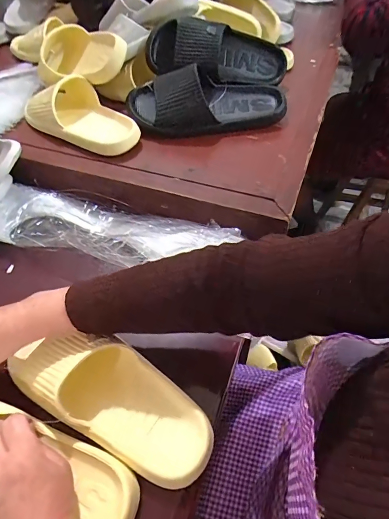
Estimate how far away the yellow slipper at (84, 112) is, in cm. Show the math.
Edges: (43, 89), (119, 155)
Real span parallel to the image plane: about 17.1 cm
Span in the image = sqrt((119 - 43)^2 + (155 - 89)^2) = 101 px
Focal length: about 340 px
Depth = focal length * real span / span in the image = 340 * 17.1 / 101 = 57.6 cm
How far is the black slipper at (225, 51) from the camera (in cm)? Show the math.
Edges: (145, 43), (286, 59)
Real span parallel to the image plane: about 26.8 cm
Span in the image = sqrt((286 - 145)^2 + (59 - 43)^2) = 142 px
Depth = focal length * real span / span in the image = 340 * 26.8 / 142 = 64.2 cm
